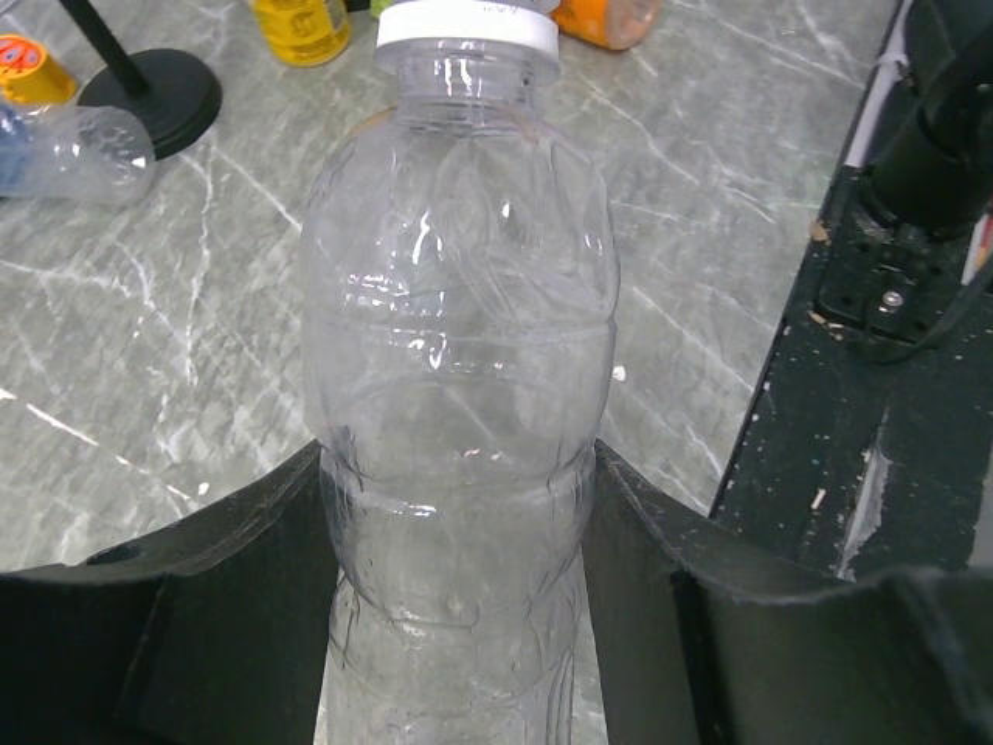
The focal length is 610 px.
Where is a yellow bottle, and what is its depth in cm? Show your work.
Position in the image: (307, 31)
Edge pixels: (262, 33), (349, 33)
Size in pixels = 349 - 262 = 87 px
Real size: about 6.5 cm
Distance = focal length * real size / size in pixels = 610 * 6.5 / 87 = 45.6 cm
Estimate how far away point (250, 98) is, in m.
0.470
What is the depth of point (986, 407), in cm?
31.9
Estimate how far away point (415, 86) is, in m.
0.098
